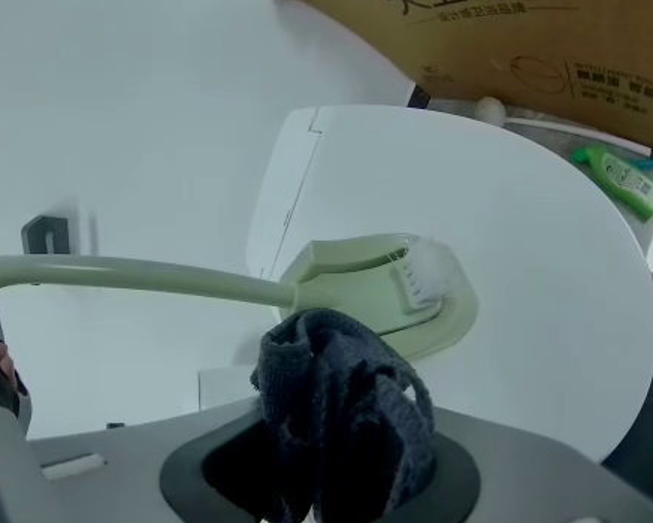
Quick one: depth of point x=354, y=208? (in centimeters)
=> approx. 29.5 cm
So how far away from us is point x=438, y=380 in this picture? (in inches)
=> approx. 7.0 in
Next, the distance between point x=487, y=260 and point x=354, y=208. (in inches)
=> approx. 6.9 in
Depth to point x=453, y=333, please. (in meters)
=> approx. 0.145 m
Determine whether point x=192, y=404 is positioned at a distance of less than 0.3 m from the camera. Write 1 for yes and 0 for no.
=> 0
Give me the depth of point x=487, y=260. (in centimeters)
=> approx. 16.2 cm
